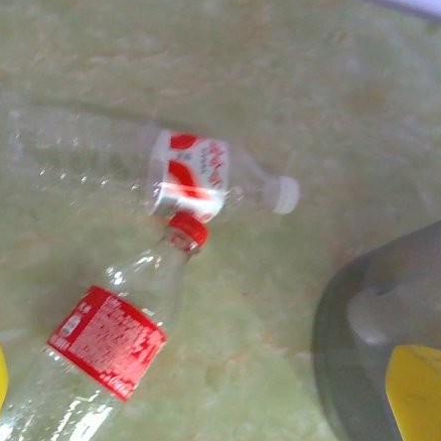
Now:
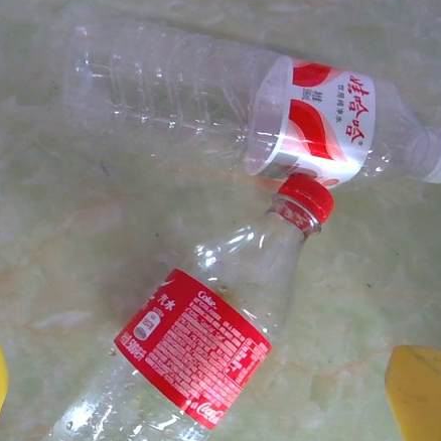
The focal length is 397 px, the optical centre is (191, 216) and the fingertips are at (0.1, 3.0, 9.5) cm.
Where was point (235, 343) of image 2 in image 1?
[135, 331]
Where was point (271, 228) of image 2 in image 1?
[164, 252]
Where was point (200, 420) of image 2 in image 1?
[113, 390]
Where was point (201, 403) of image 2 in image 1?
[113, 376]
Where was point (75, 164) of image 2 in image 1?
[9, 213]
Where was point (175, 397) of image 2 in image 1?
[93, 373]
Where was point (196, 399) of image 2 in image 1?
[108, 373]
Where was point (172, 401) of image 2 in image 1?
[91, 375]
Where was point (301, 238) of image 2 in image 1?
[186, 258]
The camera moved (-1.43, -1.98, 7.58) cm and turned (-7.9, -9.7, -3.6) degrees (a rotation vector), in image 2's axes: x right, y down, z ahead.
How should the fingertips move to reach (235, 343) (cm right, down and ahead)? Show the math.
Same point in image 1: (135, 331)
Lens distortion: small
With the camera's turn undone = (135, 331) rotated by (7.9, 9.7, 3.6) degrees = (198, 271)
Disparity in y = 271 - 343 = -72 px
Pixels from centre = 271 - 216 = 55 px
Depth = (focal length × move down - pixels from centre × move ahead) / disparity = (397 × (-1.98) - 55 × 7.58) / (-72) = (-786.06 - 416.9) / (-72) = -1202.96 / (-72) = 16.7 cm
Right of the camera = (x - centre x) × depth / focal length = (235 - 191) × 16.7 / 397 = 1.9 cm
Down from the camera = (y - centre y) × depth / focal length = (343 - 216) × 16.7 / 397 = 5.3 cm
Offset = (right, down, depth) - fingertips = (1.9, 5.3, 16.7) - (0.1, 3.0, 9.5) = (1.8, 2.3, 7.2) cm
Would closing now pinch that exact spot? no
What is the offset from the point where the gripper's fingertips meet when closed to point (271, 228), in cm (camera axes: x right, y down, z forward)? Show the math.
Same point in image 1: (164, 252)
Lens distortion: small
With the camera's turn undone = (164, 252) rotated by (7.9, 9.7, 3.6) degrees = (231, 197)
Disparity in x = 231 - 271 = -40 px
Pixels from centre = 231 - 191 = 40 px
Depth = (focal length × move right - pixels from centre × move ahead) / disparity = (397 × (-1.43) - 40 × 7.58) / (-40) = (-567.71 - 303.2) / (-40) = -870.91 / (-40) = 21.8 cm
Right of the camera = (x - centre x) × depth / focal length = (271 - 191) × 21.8 / 397 = 4.4 cm
Down from the camera = (y - centre y) × depth / focal length = (228 - 216) × 21.8 / 397 = 0.7 cm
Offset = (right, down, depth) - fingertips = (4.4, 0.7, 21.8) - (0.1, 3.0, 9.5) = (4.3, -2.3, 12.3) cm
Would closing now pinch that exact spot? no
